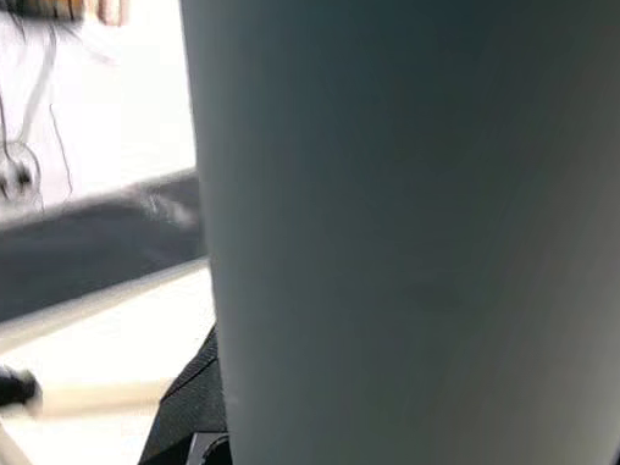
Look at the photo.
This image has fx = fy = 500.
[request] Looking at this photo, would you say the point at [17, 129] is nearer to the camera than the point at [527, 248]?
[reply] no
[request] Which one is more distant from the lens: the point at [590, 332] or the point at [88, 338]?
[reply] point at [88, 338]
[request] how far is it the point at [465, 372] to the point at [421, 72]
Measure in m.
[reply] 0.029
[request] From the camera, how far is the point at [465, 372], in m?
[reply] 0.049
